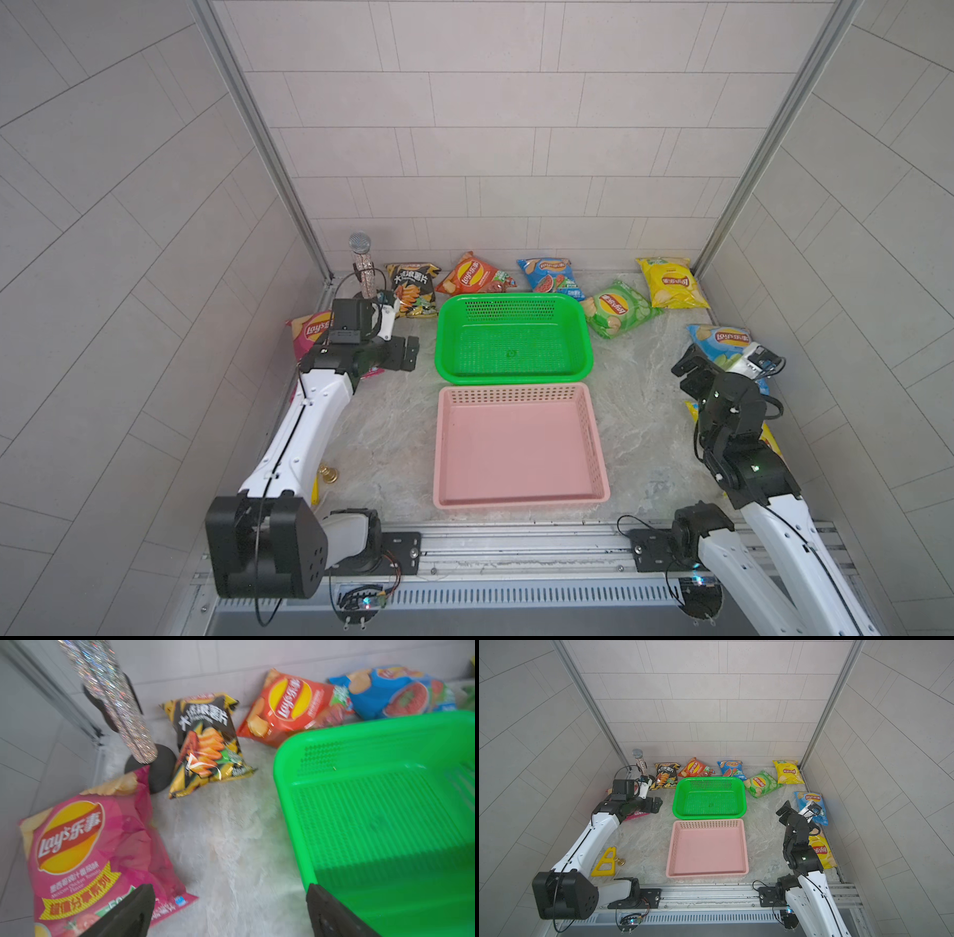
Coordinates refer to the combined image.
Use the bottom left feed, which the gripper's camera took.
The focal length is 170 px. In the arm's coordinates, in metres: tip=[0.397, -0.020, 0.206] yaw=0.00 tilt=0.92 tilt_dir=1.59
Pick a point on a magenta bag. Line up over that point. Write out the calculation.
Magenta bag: pixel (97, 845)
Where the gripper would land: (235, 883)
Offset right in the picture ≈ -0.174 m
Offset up in the picture ≈ 0.042 m
Picture right, in the arm's axes = (cos(yaw), sin(yaw)) = (cos(0.00), sin(0.00)) = (1.000, 0.000)
Picture up, in the arm's axes = (-sin(yaw), cos(yaw)) = (0.000, 1.000)
Move = offset right · picture right + offset up · picture up = -0.174 · (1.000, 0.000) + 0.042 · (0.000, 1.000) = (-0.174, 0.042) m
Goal = tip + move = (0.397, -0.020) + (-0.174, 0.042) = (0.223, 0.022) m
Length of the move = √((-0.174)² + 0.042²) = 0.179 m
Lined up before moving (within 0.02 m)? 0.179 ≥ 0.02, so no
